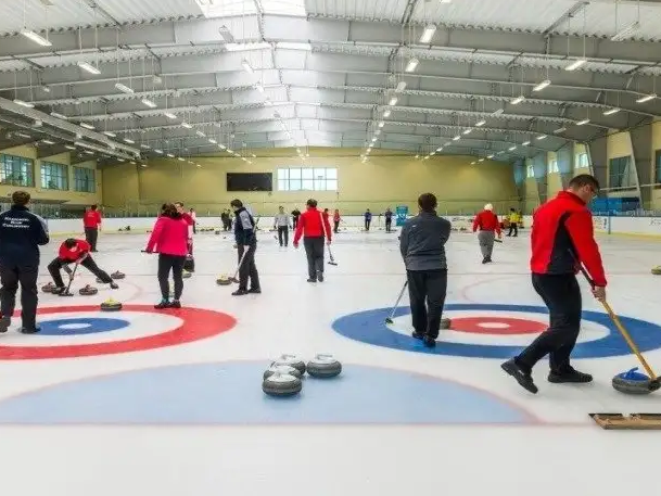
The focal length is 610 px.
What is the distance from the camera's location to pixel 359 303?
8.86 metres

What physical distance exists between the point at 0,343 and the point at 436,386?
4.30 metres

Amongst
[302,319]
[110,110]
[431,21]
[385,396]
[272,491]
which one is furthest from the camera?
[110,110]

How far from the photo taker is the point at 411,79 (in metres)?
26.4

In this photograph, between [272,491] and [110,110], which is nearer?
[272,491]

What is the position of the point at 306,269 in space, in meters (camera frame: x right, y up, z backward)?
(-0.55, -0.50, -14.11)

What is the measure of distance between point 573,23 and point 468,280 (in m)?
11.3

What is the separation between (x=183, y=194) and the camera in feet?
173

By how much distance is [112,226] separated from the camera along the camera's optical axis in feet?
141

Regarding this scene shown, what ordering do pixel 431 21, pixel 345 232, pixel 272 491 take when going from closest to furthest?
pixel 272 491 → pixel 431 21 → pixel 345 232

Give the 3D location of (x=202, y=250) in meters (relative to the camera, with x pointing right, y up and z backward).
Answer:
(-4.62, -0.08, -22.00)

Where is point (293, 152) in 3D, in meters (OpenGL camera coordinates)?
(-3.18, 8.17, -52.46)

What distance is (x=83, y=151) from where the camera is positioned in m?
46.0

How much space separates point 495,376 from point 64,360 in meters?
3.63

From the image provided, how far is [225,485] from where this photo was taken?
2.90 metres

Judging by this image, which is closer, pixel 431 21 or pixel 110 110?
pixel 431 21

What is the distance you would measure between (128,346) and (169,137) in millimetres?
37502

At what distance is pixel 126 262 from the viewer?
16.9 meters

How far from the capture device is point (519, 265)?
49.5 ft

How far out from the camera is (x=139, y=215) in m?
45.7

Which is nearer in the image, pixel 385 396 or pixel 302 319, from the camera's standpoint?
pixel 385 396

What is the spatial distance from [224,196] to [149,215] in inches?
317

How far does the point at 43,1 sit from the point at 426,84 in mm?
17018
